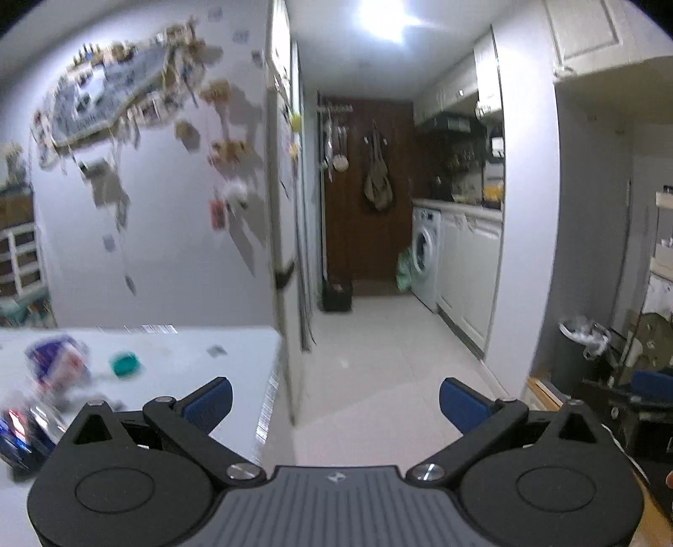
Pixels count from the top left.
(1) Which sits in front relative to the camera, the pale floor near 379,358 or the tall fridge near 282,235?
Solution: tall fridge
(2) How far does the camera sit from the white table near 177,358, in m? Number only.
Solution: 0.46
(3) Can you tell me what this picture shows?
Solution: A black gripper with blue pads is in front of a white table with a few small items on it, and behind it a pale-floored passage leads past white cabinets to a brown door.
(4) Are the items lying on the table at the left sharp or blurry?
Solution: They look blurry.
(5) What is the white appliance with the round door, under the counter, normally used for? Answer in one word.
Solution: Laundry
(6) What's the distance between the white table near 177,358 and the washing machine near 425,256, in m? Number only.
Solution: 2.37
